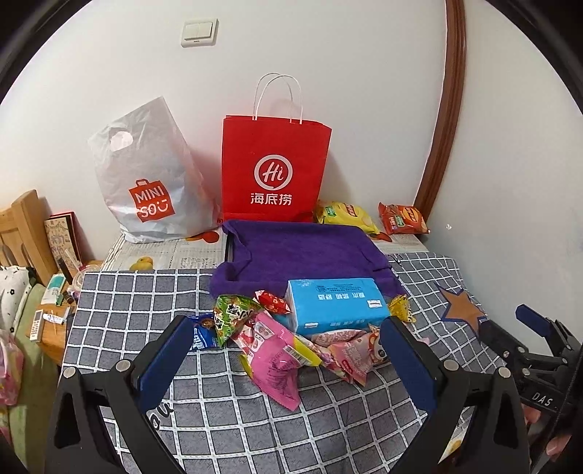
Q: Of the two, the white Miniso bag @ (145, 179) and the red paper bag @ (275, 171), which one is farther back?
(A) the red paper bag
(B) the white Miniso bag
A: A
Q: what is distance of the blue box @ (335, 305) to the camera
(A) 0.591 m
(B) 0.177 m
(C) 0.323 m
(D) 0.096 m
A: C
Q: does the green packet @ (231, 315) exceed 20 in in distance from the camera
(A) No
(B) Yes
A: A
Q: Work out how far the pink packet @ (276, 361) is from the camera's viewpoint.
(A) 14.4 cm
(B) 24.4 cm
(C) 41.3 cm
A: B
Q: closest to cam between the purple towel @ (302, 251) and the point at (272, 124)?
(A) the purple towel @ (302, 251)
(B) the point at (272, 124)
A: B
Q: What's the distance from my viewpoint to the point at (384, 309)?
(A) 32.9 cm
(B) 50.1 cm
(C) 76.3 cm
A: A
